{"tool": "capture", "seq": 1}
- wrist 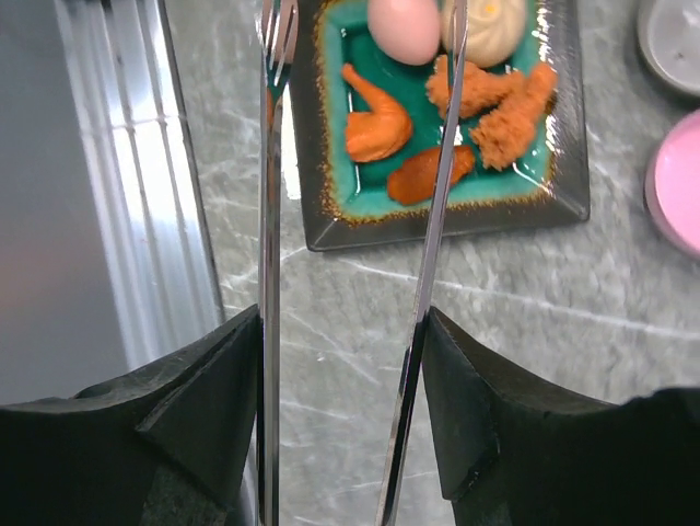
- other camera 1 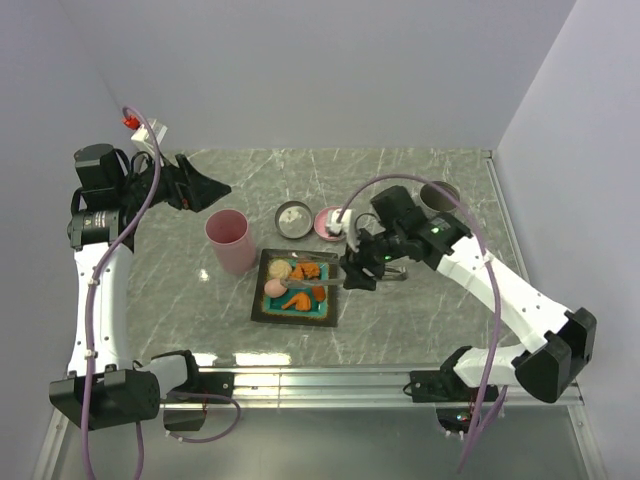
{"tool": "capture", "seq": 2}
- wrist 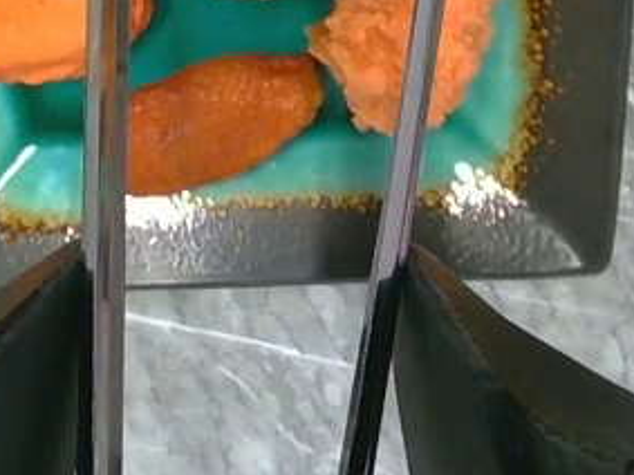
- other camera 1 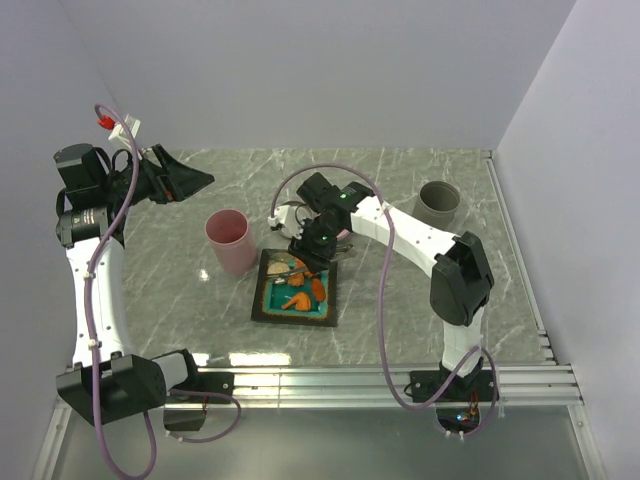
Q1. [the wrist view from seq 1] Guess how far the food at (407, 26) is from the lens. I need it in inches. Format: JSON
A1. {"result_in": 11.2}

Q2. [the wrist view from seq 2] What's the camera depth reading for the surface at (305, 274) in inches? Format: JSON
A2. {"result_in": 10.1}

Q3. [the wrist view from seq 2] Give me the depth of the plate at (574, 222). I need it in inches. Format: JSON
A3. {"result_in": 9.5}

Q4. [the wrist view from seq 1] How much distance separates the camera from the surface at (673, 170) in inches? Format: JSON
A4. {"result_in": 11.9}

